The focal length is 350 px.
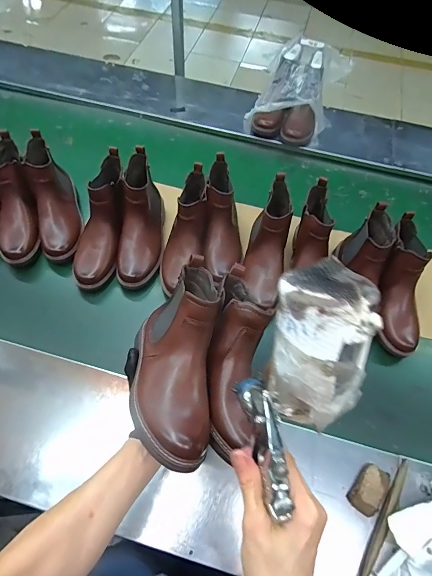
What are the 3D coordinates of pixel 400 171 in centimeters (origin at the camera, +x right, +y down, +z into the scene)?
(54.0, -34.2, 102.2)

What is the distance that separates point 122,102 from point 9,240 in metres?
0.607

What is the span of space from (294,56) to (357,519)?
1121 millimetres

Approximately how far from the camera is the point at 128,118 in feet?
3.532

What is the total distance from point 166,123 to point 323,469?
994 mm

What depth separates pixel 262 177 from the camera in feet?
3.376

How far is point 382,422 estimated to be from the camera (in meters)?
0.660

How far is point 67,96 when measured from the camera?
3.725ft

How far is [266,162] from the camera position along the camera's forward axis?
102.7cm

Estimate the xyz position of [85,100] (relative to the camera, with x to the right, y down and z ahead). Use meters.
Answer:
(-0.415, -0.595, 1.110)

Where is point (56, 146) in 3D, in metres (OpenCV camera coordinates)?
(-0.466, -0.412, 1.018)

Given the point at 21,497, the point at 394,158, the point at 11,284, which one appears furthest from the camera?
the point at 394,158

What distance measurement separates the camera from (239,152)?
102.8 centimetres

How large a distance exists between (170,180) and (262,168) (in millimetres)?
281

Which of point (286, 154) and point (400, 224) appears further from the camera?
point (286, 154)

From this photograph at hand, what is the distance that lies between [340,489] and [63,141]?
1105 millimetres

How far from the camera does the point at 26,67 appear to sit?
1.192 m

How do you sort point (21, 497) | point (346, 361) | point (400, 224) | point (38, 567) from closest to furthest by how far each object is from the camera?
point (346, 361) → point (38, 567) → point (21, 497) → point (400, 224)

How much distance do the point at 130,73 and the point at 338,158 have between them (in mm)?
759

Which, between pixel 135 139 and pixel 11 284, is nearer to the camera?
pixel 11 284

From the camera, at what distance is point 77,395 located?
631mm

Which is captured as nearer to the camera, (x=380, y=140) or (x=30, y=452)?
(x=30, y=452)

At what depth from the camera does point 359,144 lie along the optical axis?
1079 millimetres
